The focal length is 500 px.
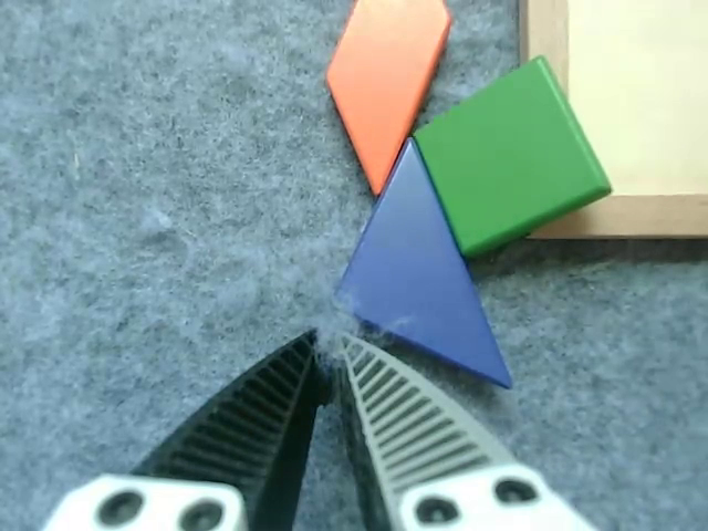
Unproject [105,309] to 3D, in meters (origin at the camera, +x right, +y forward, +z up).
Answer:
(-0.068, 0.137, -0.012)

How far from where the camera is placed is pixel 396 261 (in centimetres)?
12.1

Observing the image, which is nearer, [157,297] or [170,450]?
[170,450]

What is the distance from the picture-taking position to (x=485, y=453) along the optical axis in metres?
0.08

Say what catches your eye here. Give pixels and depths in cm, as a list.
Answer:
- blue triangle (422, 278): 12.0 cm

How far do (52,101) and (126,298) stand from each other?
2.39 inches

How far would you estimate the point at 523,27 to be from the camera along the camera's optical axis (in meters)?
0.12

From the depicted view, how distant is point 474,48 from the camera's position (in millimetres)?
133

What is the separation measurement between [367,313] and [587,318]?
57 mm

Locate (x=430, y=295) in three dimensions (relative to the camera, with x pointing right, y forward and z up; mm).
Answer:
(19, 120, -7)

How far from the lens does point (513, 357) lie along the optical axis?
0.13 m

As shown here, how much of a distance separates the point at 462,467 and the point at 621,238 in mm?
79

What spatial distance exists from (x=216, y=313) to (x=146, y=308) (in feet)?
0.06

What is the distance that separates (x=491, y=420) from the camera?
0.421ft

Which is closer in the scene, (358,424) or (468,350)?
(358,424)

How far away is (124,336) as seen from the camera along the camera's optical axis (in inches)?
5.36

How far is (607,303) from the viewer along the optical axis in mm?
128

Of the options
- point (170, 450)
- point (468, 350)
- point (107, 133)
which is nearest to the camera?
point (170, 450)
